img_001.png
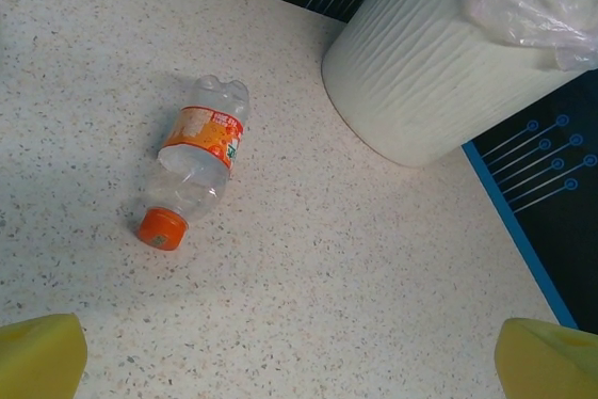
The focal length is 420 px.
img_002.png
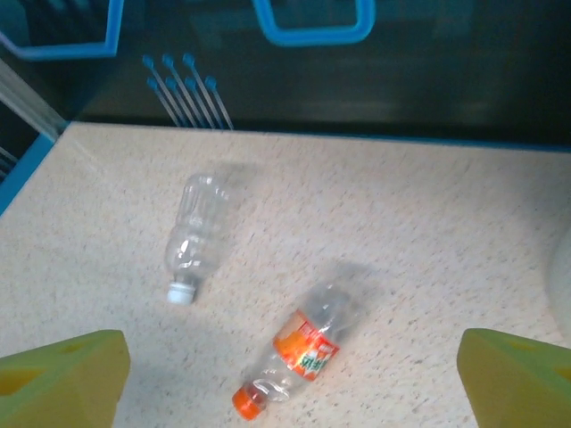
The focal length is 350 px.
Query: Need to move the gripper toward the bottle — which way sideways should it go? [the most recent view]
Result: left
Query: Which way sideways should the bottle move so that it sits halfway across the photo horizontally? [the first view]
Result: right
